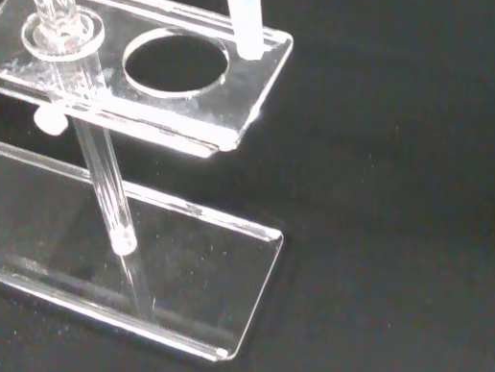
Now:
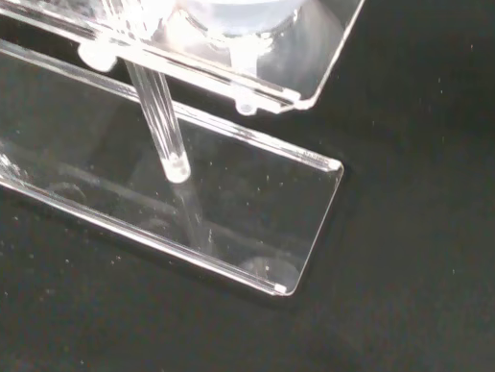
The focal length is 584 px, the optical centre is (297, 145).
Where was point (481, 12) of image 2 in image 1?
[405, 102]
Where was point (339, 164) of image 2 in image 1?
[279, 234]
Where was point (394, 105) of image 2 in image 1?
[330, 181]
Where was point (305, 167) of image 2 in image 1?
[248, 238]
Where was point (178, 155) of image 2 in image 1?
[125, 226]
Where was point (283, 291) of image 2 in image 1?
[225, 355]
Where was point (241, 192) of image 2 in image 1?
[186, 263]
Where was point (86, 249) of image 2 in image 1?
[32, 321]
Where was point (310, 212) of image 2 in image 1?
[252, 279]
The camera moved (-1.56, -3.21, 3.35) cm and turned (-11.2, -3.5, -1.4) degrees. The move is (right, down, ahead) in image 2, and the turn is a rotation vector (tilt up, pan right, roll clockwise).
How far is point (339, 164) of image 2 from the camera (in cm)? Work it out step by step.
In image 1: (279, 234)
Lens distortion: small
Corrected for the turn = (279, 234) rotated by (11.2, 3.5, 1.4) degrees = (314, 119)
Shift in y = 119 − 164 = -45 px
Pixels from centre = 119 − 145 = -26 px
Depth = (focal length × move down − pixels from centre × move ahead) / shift = (584 × (-3.21) − (-26) × 3.35) / (-45) = (-1874.64 − (-87.1)) / (-45) = -1787.54 / (-45) = 39.7 cm
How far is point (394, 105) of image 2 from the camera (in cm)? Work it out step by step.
In image 1: (330, 181)
Lens distortion: small
Corrected for the turn = (330, 181) rotated by (11.2, 3.5, 1.4) degrees = (367, 67)
Shift in y = 67 − 105 = -38 px
Pixels from centre = 67 − 145 = -78 px
Depth = (focal length × move down − pixels from centre × move ahead) / shift = (584 × (-3.21) − (-78) × 3.35) / (-38) = (-1874.64 − (-261.3)) / (-38) = -1613.34 / (-38) = 42.5 cm
